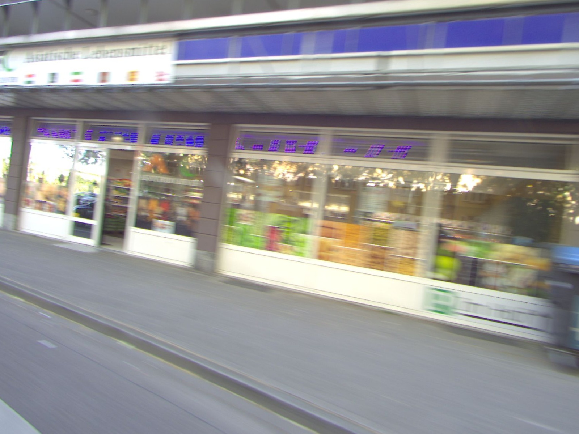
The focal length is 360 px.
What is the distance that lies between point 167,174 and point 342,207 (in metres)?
18.4

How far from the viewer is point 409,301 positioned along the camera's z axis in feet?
19.1

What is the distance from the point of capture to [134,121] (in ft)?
27.6

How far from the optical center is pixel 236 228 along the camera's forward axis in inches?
284

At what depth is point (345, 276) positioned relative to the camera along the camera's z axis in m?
6.30

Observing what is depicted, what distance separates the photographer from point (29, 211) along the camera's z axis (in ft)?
32.0

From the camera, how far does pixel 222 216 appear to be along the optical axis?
726cm

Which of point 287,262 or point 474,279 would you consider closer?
point 474,279

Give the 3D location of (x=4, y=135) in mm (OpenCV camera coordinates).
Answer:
(-9105, -2509, 11919)

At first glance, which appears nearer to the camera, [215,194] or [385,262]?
[385,262]

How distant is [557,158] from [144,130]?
28.1ft

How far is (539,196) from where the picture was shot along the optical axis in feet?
22.6

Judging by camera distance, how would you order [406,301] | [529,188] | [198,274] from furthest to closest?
1. [529,188]
2. [198,274]
3. [406,301]

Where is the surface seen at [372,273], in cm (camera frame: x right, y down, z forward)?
(144, 95, 611)

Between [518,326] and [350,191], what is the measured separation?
43.0ft

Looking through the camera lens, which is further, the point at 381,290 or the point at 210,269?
the point at 210,269

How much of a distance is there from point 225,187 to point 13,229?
21.8ft

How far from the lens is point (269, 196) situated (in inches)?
276

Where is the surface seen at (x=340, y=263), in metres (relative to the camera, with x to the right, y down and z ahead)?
(0.91, 0.80, 6.34)

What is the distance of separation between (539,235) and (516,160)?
5.84 feet

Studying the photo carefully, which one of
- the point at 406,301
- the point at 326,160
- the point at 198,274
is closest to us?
the point at 406,301

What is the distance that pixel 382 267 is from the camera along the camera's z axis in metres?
6.02

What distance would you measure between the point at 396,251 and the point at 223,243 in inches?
135
